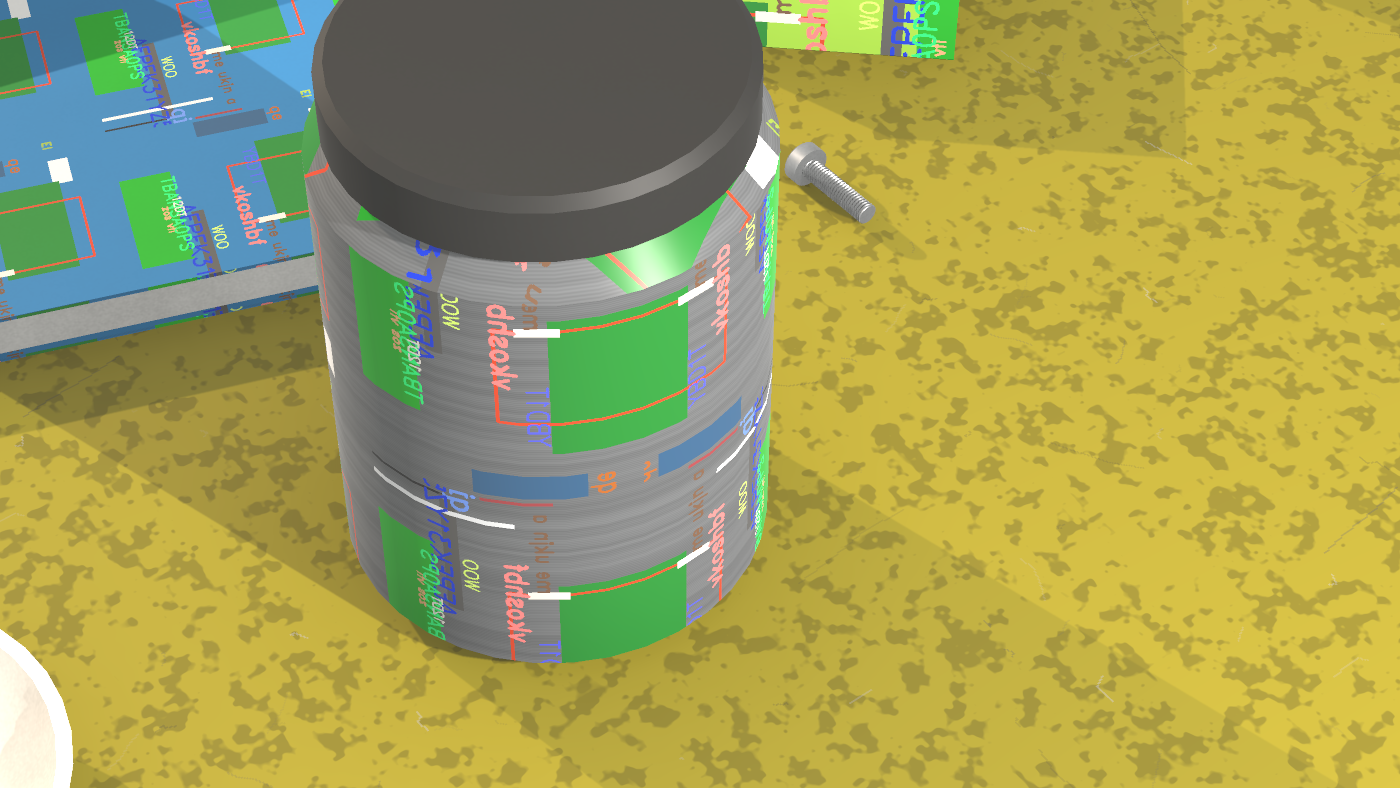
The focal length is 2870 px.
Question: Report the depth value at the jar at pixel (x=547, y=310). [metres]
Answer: about 0.479 meters

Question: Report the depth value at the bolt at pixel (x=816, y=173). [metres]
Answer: about 0.642 meters

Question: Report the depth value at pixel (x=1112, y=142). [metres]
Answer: about 0.660 meters

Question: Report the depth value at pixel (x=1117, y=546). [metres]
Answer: about 0.577 meters

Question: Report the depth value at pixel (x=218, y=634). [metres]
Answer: about 0.560 meters

